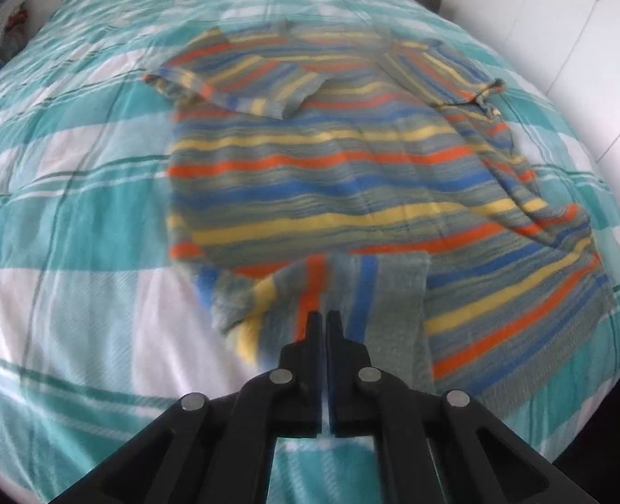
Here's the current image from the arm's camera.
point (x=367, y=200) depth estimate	17.8 centimetres
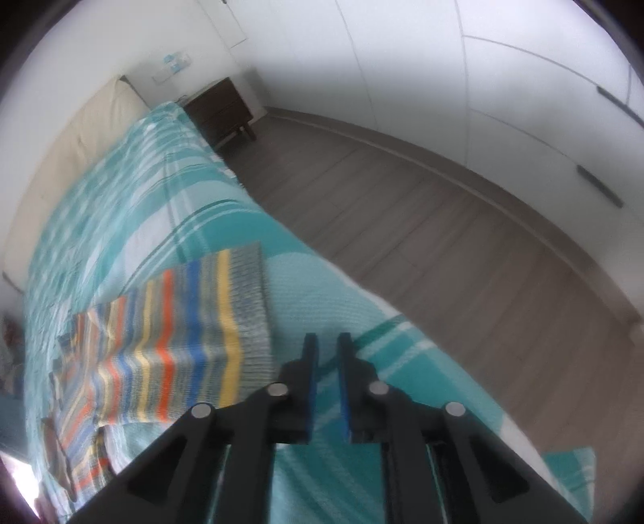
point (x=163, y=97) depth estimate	99.2 centimetres
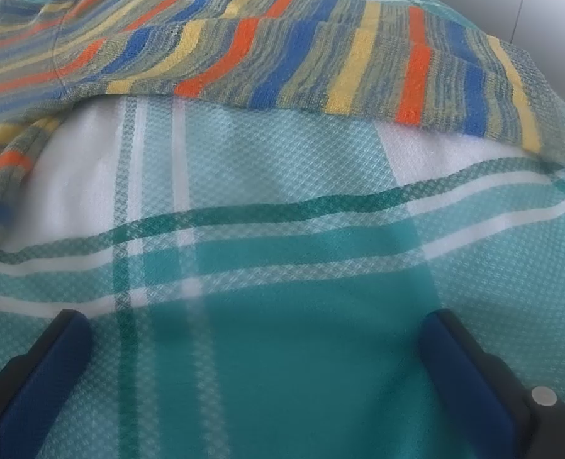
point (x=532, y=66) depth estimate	17.6 centimetres
